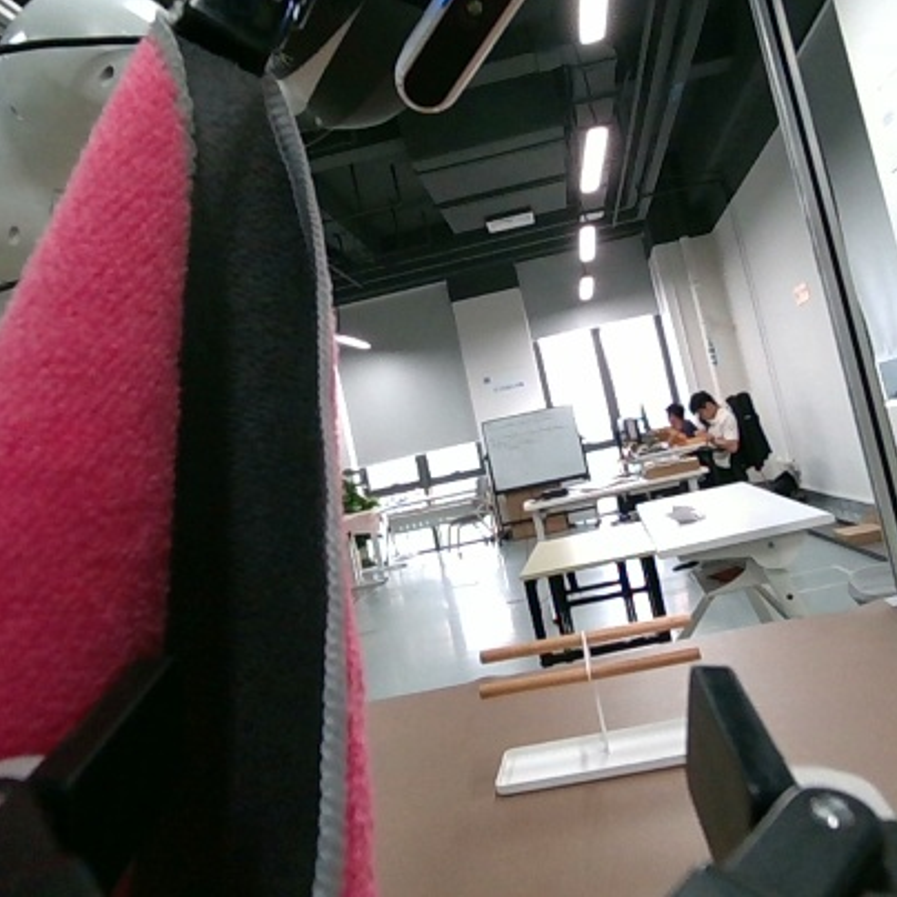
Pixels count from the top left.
Query: What's the hand-relative offset to the cloth at (x=96, y=476) in centimeters? Round it. Don't use digits.
Result: six centimetres left, then four centimetres up, then one centimetre back
